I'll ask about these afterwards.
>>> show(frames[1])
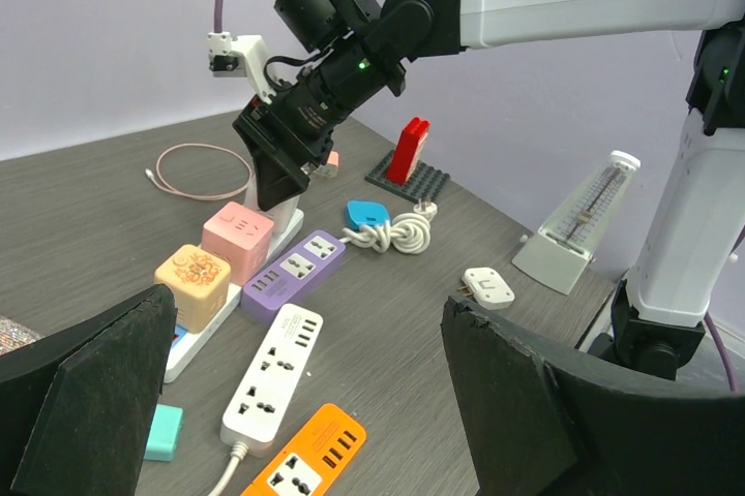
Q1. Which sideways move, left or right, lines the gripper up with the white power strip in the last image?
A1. Left

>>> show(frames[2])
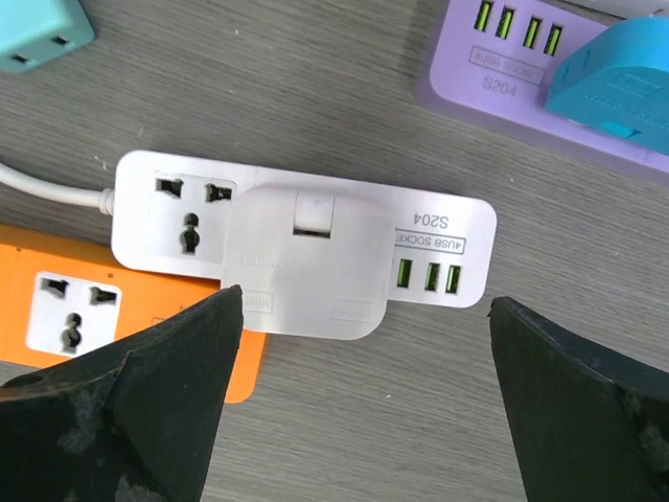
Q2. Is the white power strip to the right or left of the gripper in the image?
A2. Left

